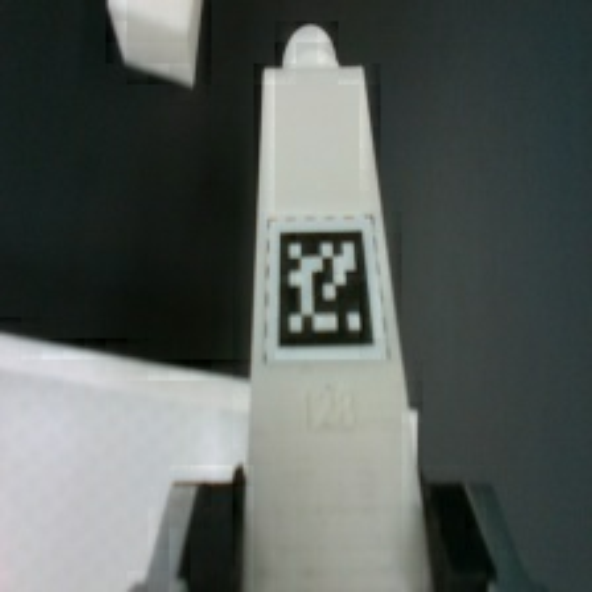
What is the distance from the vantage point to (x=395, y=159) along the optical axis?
20.7cm

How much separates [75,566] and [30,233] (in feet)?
0.257

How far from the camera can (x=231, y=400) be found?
156 millimetres

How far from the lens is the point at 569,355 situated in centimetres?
22.0

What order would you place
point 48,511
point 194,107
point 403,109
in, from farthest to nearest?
1. point 403,109
2. point 194,107
3. point 48,511

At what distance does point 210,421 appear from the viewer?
7.08 inches

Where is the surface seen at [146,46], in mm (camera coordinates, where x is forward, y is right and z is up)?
(174, -64, 57)

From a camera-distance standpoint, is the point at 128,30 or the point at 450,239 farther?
the point at 450,239

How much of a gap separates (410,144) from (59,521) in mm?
182

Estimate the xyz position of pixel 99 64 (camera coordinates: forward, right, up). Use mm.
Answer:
(182, -88, 55)

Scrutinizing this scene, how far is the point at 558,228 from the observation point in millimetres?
223

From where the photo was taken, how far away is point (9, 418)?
0.538 feet

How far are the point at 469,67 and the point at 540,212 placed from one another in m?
0.058

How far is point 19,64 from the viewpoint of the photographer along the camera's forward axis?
0.176m

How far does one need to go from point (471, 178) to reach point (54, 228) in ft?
0.642

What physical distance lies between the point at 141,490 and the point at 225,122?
97 mm

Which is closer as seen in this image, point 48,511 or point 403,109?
point 48,511

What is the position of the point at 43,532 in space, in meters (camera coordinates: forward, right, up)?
(0.164, -0.101, -0.053)

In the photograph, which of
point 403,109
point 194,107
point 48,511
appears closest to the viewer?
point 48,511

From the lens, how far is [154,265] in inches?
7.16

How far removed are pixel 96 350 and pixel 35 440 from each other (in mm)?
29

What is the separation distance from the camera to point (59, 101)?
17.9cm

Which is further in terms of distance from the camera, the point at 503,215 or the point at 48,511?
the point at 503,215
